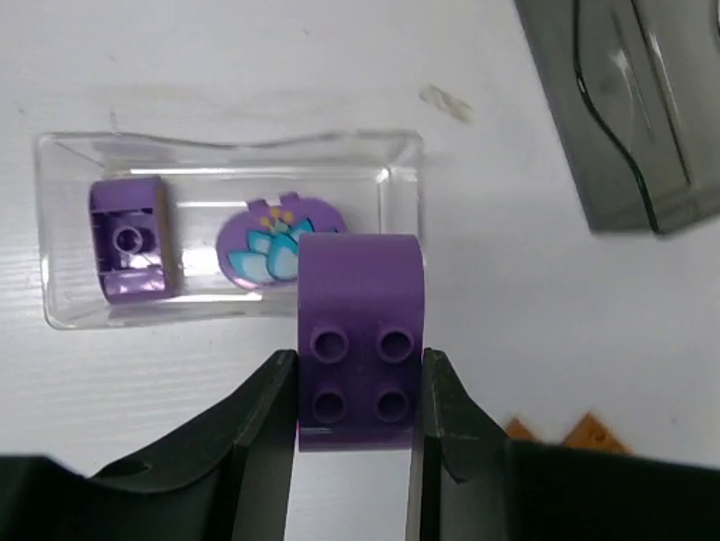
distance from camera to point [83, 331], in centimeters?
It's about 29.0 cm away.
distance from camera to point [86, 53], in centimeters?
It's about 28.9 cm away.
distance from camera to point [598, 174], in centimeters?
It's about 31.5 cm away.
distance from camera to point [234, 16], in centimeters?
It's about 29.6 cm away.
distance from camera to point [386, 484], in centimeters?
It's about 30.8 cm away.
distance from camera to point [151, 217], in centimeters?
It's about 27.3 cm away.
